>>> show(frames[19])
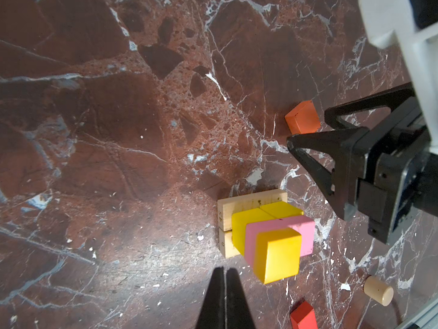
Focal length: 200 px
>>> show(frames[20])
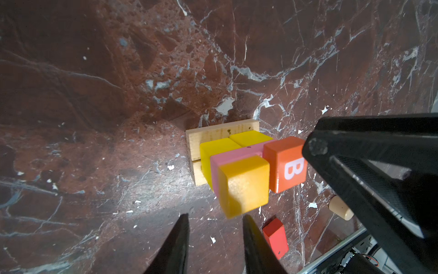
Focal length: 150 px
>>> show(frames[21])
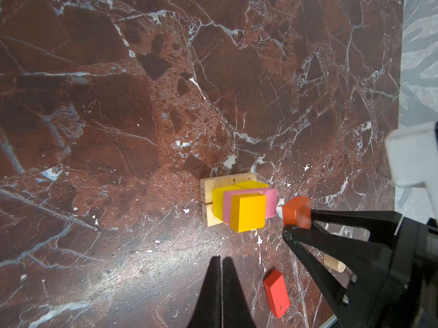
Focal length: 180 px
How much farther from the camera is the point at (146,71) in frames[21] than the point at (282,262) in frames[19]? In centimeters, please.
4.6 centimeters.

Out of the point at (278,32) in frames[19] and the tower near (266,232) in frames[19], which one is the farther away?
The point at (278,32) in frames[19].

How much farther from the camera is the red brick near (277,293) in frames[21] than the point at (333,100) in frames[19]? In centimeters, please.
3.9 centimeters.

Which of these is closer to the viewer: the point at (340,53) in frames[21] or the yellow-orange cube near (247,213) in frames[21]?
The yellow-orange cube near (247,213) in frames[21].

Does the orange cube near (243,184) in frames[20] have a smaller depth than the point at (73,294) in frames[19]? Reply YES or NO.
YES.

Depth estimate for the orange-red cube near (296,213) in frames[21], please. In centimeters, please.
About 16.9 centimeters.

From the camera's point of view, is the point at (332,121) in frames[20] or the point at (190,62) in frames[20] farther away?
The point at (190,62) in frames[20].

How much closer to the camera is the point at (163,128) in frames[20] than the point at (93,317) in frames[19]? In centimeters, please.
3.0 centimeters.

